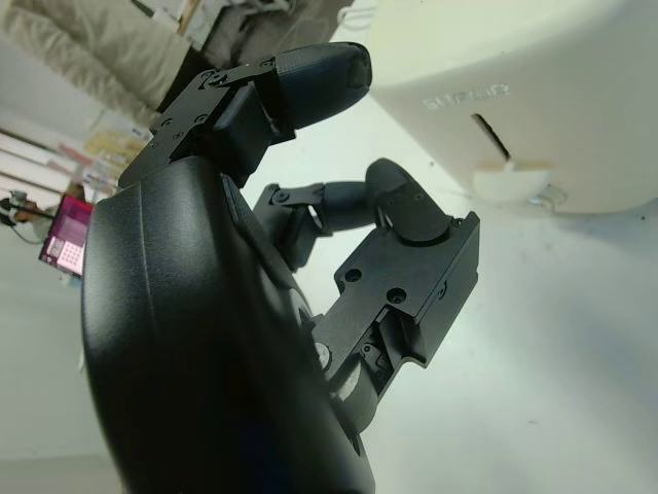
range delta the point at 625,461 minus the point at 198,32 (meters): -2.47
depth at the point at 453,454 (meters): 0.20
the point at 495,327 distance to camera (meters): 0.21
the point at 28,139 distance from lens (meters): 3.01
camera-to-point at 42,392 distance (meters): 1.44
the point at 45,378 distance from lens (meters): 1.48
